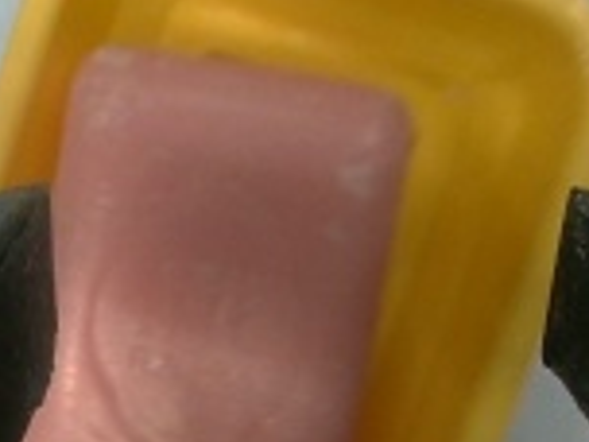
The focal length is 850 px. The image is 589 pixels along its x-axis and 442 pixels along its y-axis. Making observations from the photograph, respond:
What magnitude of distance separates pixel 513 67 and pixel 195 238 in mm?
62

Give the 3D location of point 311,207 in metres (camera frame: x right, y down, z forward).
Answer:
(0.002, -0.002, 0.125)

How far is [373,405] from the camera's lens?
0.15 m

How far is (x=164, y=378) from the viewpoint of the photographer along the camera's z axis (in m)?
0.12

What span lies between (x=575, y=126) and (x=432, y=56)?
0.099ft

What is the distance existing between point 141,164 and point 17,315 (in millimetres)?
45

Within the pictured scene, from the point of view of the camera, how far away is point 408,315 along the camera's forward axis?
0.15 metres

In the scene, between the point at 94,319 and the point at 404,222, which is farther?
the point at 404,222

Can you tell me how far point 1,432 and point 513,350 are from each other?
0.264ft

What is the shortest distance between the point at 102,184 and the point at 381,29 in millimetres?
58

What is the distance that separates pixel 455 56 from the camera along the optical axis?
0.15 m

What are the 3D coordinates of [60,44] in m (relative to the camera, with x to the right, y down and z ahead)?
(-0.038, -0.028, 0.132)

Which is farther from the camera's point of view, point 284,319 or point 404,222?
point 404,222

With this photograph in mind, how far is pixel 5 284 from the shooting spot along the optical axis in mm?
80

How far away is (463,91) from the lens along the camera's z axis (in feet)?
0.51

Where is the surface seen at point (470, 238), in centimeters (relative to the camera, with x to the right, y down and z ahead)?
(3.0, 0.3, 14.8)

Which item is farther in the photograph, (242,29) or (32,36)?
(242,29)

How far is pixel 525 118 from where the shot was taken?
0.477 feet

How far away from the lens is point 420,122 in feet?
0.51

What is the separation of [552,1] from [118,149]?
69 mm

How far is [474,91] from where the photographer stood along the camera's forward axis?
0.502 ft
